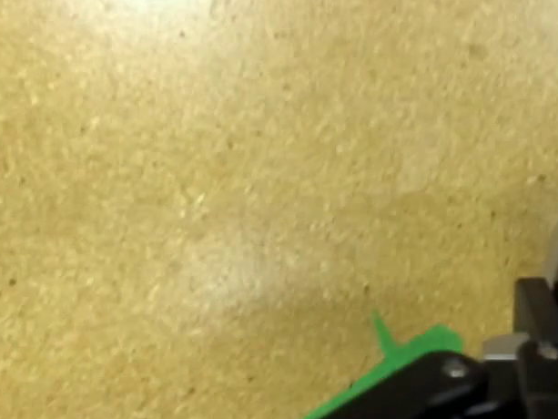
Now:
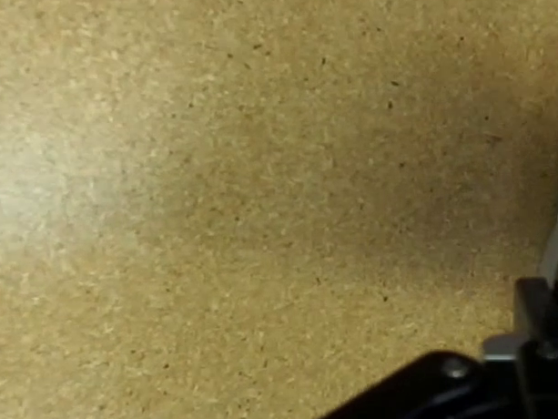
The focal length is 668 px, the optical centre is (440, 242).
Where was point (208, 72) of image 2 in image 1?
out of view
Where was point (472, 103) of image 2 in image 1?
out of view
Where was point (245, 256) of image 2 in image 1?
out of view
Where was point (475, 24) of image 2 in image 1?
out of view
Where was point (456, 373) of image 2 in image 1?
on the gripper
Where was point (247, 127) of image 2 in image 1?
out of view
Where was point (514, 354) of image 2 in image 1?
on the gripper
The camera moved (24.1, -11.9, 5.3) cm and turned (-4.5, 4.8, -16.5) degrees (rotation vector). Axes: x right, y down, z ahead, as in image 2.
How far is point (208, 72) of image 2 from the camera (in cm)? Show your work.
In image 1: out of view, so can't triangulate
Estimated depth ≈ 27.2 cm
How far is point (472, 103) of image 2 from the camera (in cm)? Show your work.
In image 1: out of view, so can't triangulate
Estimated depth ≈ 30.8 cm
